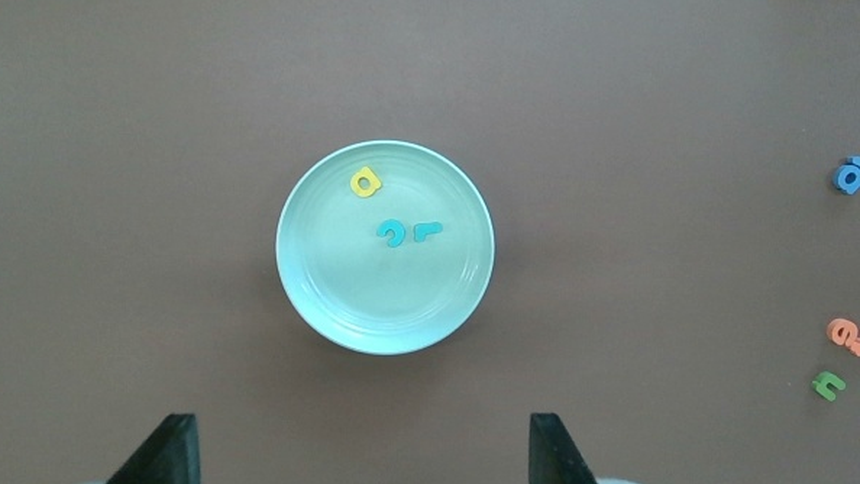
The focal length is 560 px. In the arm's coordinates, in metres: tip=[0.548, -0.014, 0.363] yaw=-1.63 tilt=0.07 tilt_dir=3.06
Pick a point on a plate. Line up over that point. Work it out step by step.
Plate: pixel (385, 229)
Where the gripper would land: (390, 220)
Gap right in the picture ~ -0.005 m
Gap up in the picture ~ -0.008 m
Picture right, in the arm's axes = (cos(yaw), sin(yaw)) = (cos(-1.63), sin(-1.63)) = (-0.059, -0.998)
Picture up, in the arm's axes = (-sin(yaw), cos(yaw)) = (0.998, -0.059)
Move = gap right * picture right + gap up * picture up = -0.005 * (-0.059, -0.998) + (-0.008) * (0.998, -0.059) = (-0.008, 0.005) m
Target = tip + move = (0.548, -0.014) + (-0.008, 0.005) = (0.540, -0.009) m
Length of the move = sqrt((-0.008)**2 + 0.005**2) = 0.009 m
Already lined up (within 0.02 m)? 0.009 < 0.02, so yes
